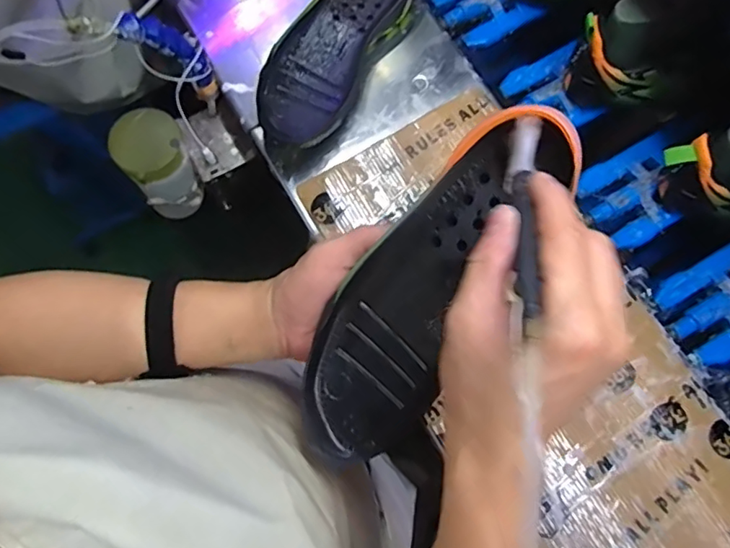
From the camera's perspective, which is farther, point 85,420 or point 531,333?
point 85,420

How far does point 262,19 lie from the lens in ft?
2.071

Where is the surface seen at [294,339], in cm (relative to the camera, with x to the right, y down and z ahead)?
(-5.2, 4.8, 40.4)

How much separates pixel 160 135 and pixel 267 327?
28.9 centimetres

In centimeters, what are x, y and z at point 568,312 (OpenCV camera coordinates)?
(8.6, 1.6, 23.3)

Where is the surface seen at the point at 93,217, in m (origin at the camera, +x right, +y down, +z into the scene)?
(-0.600, -0.125, 1.219)

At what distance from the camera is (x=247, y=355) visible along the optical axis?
418mm

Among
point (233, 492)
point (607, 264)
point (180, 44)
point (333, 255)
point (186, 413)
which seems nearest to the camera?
point (607, 264)

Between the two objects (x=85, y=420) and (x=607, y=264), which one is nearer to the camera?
(x=607, y=264)

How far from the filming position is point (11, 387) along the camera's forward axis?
0.302 m

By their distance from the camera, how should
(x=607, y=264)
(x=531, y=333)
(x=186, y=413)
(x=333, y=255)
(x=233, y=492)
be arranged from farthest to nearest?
(x=333, y=255)
(x=186, y=413)
(x=233, y=492)
(x=607, y=264)
(x=531, y=333)

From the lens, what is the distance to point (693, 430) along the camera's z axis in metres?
0.495

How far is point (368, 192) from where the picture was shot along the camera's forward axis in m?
0.551

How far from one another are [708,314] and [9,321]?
0.617 m

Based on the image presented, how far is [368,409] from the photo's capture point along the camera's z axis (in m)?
0.375

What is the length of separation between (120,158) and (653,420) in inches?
22.68

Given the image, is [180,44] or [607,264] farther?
[180,44]

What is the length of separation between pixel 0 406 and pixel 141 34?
346 millimetres

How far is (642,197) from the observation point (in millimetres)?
583

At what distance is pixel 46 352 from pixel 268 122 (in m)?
0.292

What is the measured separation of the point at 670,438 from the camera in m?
0.492

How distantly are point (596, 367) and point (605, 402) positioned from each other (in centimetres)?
28.5

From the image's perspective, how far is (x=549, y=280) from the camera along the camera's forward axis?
0.242 meters
